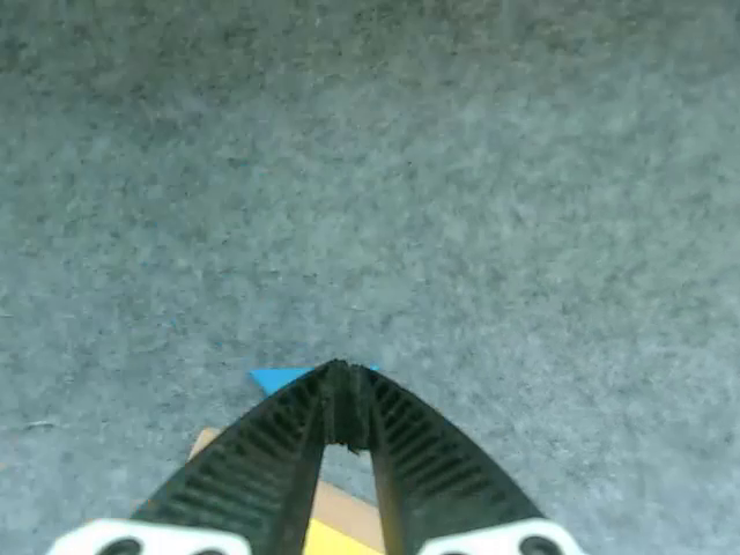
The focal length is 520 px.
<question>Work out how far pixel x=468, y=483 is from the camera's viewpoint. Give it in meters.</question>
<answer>It's roughly 0.085 meters from the lens.</answer>
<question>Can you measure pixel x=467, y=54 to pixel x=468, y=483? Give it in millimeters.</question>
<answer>Roughly 176 millimeters in a straight line.</answer>
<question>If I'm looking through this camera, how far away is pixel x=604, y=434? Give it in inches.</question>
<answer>6.8 inches.</answer>
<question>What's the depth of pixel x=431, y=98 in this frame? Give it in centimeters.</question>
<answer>Somewhere near 20.7 centimeters.</answer>
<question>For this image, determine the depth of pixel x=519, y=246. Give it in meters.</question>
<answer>That's 0.189 meters.</answer>
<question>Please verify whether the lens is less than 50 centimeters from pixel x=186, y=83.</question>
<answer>Yep</answer>
